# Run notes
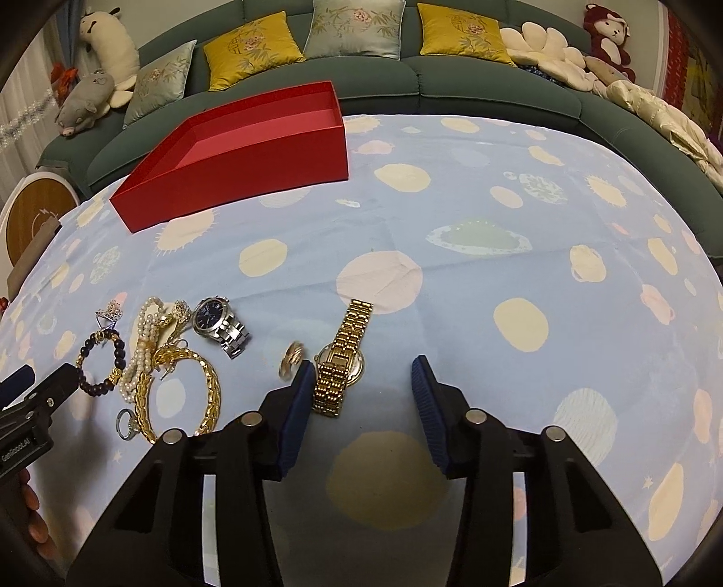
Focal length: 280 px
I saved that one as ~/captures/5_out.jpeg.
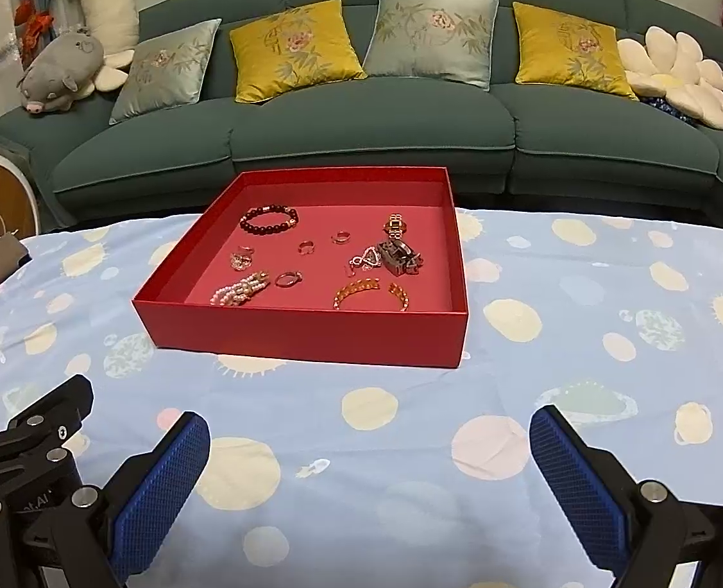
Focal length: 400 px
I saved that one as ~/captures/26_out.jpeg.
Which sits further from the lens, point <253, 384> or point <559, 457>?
Of the two, point <559, 457> and point <253, 384>, the farther is point <253, 384>.
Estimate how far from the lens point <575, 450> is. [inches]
Point <575, 450> is at a depth of 3.2 in.
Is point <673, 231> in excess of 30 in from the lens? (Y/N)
N
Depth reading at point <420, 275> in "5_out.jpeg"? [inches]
The estimated depth of point <420, 275> in "5_out.jpeg" from the camera is 6.2 in.
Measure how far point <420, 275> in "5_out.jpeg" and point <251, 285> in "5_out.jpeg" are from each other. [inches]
Measured point to point, point <420, 275> in "5_out.jpeg" and point <251, 285> in "5_out.jpeg" are 4.0 in apart.
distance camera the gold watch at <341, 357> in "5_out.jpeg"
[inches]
The scene depth at the gold watch at <341, 357> in "5_out.jpeg" is 5.0 in.
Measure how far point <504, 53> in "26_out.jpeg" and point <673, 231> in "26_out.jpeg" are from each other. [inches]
The 3D distance between point <504, 53> in "26_out.jpeg" and point <673, 231> in "26_out.jpeg" comes to 41.4 in.
